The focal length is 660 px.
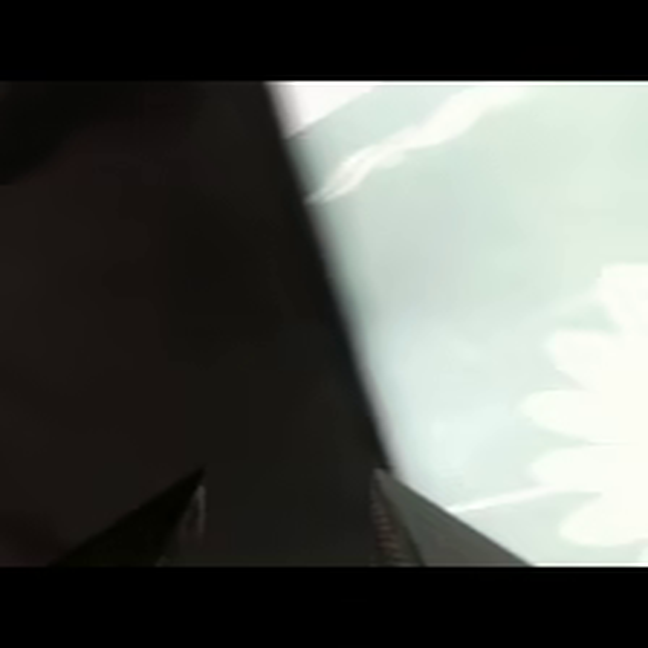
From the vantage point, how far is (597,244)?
0.609 feet

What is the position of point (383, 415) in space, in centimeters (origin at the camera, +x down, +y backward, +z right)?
(2.0, -23.9, 3.7)

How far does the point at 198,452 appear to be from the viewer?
0.934 ft

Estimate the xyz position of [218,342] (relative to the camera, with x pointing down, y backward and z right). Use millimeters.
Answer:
(-7, -261, -25)

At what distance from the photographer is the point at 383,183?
0.210 meters

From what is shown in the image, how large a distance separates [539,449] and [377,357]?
0.061 m

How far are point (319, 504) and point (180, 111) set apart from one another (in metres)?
0.158

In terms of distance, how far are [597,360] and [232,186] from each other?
0.133 metres

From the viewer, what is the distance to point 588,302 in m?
0.192

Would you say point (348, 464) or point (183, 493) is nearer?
point (183, 493)

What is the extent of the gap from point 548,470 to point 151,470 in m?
0.168

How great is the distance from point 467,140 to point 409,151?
0.058 ft

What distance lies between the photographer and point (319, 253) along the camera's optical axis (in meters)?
0.228

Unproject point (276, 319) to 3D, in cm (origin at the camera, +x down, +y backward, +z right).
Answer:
(-1.5, -24.5, -0.2)

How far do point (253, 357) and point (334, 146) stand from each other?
0.085 metres

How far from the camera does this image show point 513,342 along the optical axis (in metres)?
0.208

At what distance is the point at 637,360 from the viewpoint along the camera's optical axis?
193 mm

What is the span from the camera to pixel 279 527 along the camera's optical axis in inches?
10.96

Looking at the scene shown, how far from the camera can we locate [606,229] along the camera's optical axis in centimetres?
18.3
